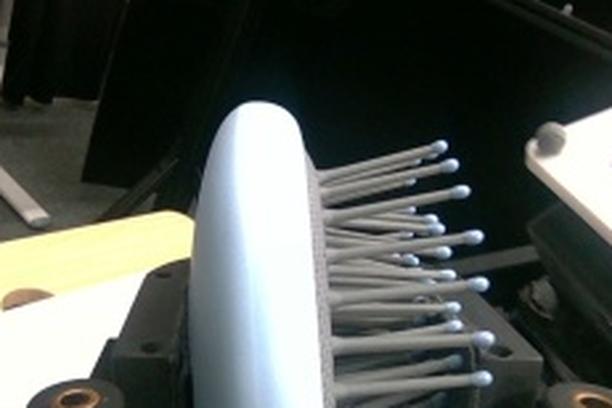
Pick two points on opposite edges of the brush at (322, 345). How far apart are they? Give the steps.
Real size ≈ 4.2 cm
Opposite edges: (192, 345), (488, 345)
Size in the image = 488 - 192 = 296 px
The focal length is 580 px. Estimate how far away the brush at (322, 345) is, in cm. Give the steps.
Depth = focal length * real size / size in the image = 580 * 4.2 / 296 = 8.2 cm
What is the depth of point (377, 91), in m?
1.296
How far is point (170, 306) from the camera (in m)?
0.092
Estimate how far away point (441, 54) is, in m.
1.191
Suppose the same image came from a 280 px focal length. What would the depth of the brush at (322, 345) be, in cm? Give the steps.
Depth = focal length * real size / size in the image = 280 * 4.2 / 296 = 4.0 cm
